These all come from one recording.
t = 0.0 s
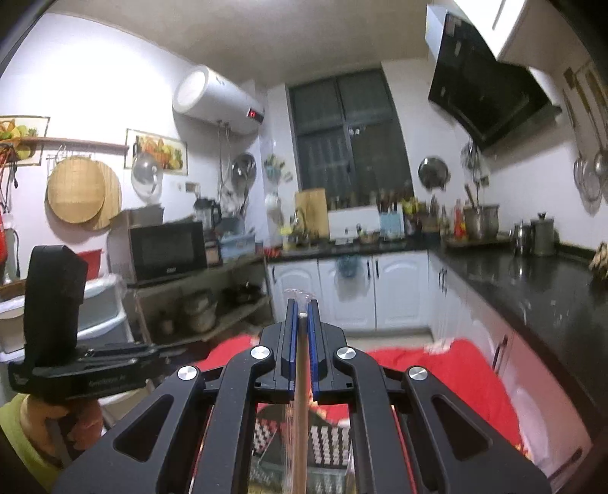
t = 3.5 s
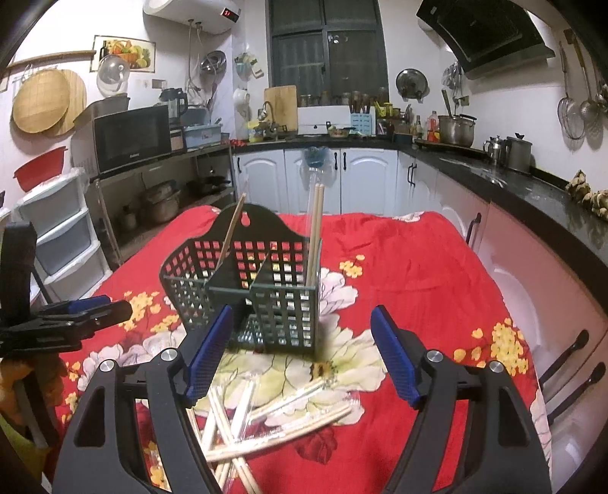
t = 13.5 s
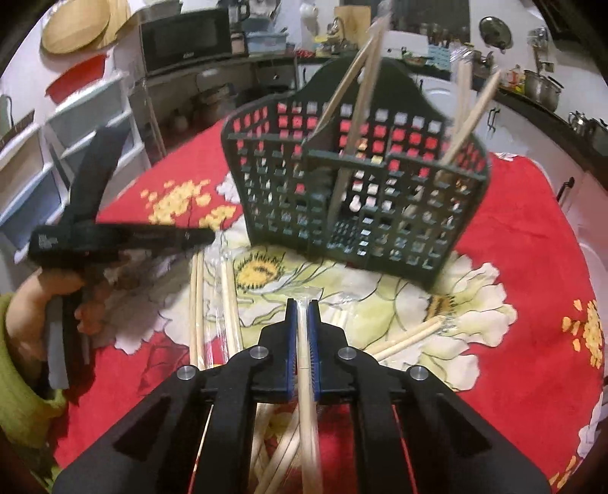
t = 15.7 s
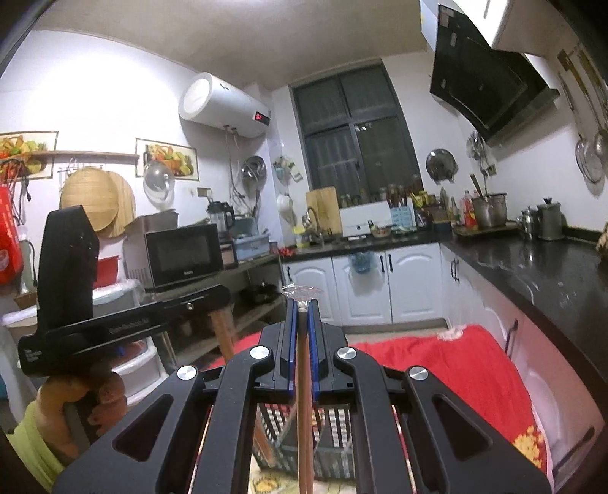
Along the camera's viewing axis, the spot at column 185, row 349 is 1.06 meters out.
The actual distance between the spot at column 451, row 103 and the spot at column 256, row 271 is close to 2.05 meters.
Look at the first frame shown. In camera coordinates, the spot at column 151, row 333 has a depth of 1.10 meters.
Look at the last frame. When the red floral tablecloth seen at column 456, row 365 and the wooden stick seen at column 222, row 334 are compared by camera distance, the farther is the red floral tablecloth.
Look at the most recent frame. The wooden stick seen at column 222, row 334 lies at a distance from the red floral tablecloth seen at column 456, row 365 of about 0.50 meters.
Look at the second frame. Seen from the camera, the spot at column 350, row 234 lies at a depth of 0.50 meters.
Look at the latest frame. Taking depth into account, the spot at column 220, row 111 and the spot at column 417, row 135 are 1.74 meters apart.
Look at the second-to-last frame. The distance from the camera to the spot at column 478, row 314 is 0.14 meters.
